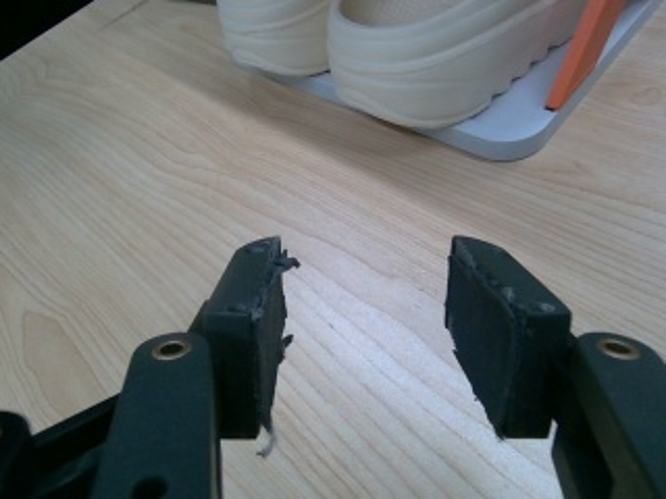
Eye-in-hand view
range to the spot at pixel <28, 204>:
29.3 centimetres.
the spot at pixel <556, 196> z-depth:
20.2 centimetres.
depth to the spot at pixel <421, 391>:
16.8 centimetres.
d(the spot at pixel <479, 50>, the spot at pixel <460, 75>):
1.3 centimetres.
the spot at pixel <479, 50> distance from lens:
19.9 centimetres.
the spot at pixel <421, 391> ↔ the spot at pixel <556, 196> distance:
10.8 centimetres.
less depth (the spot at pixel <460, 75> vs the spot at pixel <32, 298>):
The spot at pixel <460, 75>.
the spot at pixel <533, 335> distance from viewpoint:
7.2 centimetres.
